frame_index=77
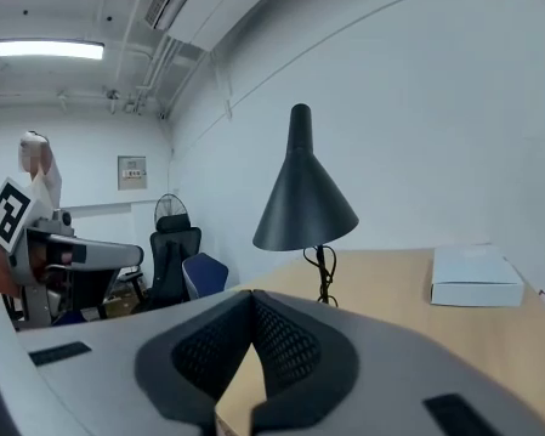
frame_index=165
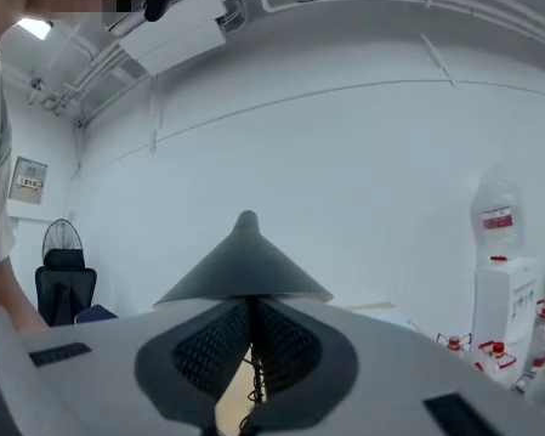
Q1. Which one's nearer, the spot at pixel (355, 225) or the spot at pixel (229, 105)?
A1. The closer one is the spot at pixel (355, 225).

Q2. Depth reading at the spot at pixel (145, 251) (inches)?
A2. Around 51.3 inches.

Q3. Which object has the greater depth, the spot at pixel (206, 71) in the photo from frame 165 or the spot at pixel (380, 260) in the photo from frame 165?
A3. The spot at pixel (206, 71) in the photo from frame 165 is further away.

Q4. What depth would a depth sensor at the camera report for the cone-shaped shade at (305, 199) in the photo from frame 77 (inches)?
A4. 8.9 inches from the camera.

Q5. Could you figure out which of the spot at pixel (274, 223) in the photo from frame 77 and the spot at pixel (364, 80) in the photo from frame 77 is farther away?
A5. The spot at pixel (364, 80) in the photo from frame 77 is more distant.

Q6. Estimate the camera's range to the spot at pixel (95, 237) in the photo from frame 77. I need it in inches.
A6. 79.3 inches from the camera.

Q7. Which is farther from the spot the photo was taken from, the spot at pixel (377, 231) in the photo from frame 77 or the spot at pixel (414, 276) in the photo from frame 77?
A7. That would be the spot at pixel (377, 231) in the photo from frame 77.

